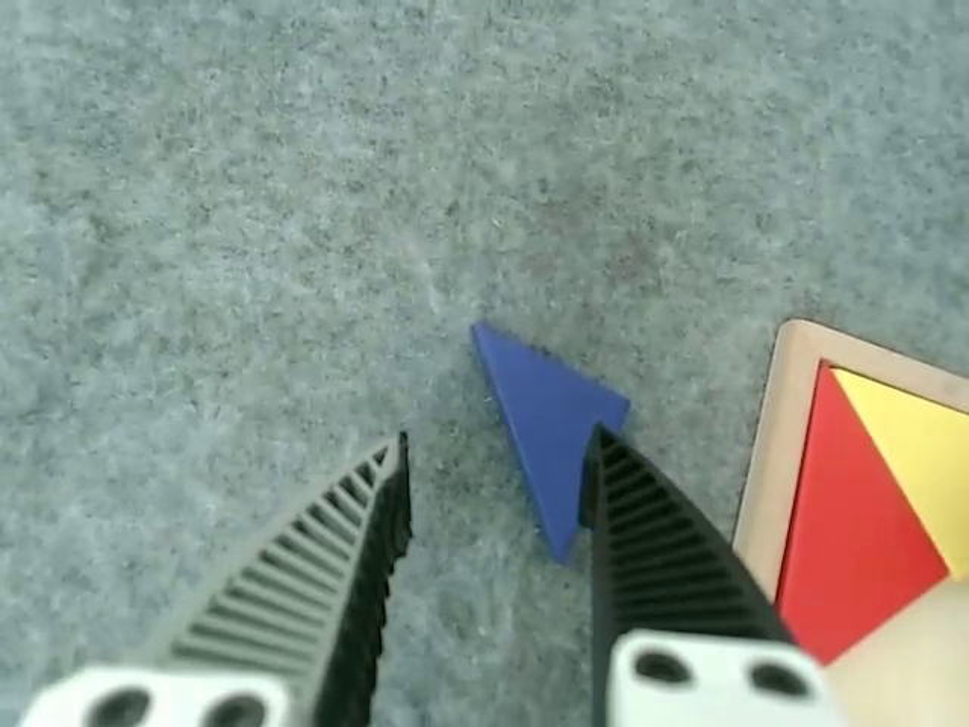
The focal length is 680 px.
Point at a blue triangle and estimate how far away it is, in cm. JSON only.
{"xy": [553, 405], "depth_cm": 18.3}
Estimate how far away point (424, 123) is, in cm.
20.6
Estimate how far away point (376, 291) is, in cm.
19.2
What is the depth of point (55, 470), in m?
0.17
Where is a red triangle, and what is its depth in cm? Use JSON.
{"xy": [859, 559], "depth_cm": 19.0}
